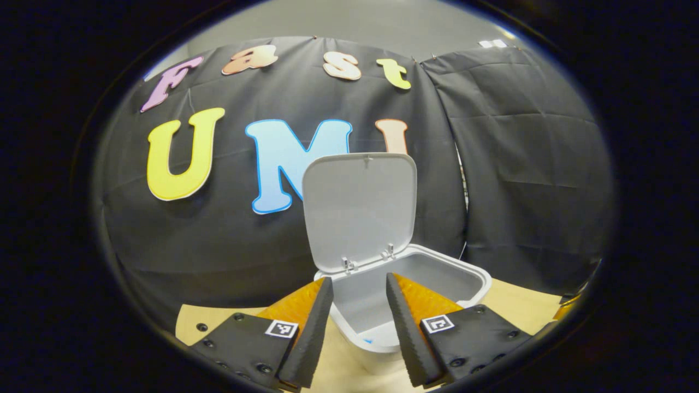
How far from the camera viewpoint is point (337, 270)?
0.283 m

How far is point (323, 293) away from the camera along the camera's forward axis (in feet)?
0.383

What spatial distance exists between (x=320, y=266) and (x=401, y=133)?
0.673 meters

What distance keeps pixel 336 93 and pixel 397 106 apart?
0.299 m

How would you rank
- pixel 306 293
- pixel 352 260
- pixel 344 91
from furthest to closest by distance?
1. pixel 344 91
2. pixel 352 260
3. pixel 306 293

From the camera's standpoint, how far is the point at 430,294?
103 mm

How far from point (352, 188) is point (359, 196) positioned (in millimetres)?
20

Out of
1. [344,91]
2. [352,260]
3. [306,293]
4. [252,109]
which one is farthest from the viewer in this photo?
[344,91]

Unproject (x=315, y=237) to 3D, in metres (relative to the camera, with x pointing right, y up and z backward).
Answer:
(-0.057, -0.068, -0.259)

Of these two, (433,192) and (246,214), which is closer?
(246,214)

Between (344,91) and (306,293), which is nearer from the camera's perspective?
(306,293)

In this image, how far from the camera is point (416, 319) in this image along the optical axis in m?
0.078

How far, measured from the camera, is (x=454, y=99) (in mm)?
604

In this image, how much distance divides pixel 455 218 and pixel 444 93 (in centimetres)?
72.8

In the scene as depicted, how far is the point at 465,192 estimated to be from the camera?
0.727 meters

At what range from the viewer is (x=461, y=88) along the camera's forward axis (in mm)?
526

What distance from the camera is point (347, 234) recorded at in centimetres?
28.6

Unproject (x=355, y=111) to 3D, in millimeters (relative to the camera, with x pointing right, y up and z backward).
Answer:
(12, 396, -616)

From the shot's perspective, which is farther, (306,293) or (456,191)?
(456,191)

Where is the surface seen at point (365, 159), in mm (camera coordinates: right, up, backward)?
(21, 73, -276)

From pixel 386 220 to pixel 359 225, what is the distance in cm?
5.9

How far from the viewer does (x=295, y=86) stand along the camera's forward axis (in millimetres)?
493

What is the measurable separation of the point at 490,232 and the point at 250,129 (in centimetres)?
101.3
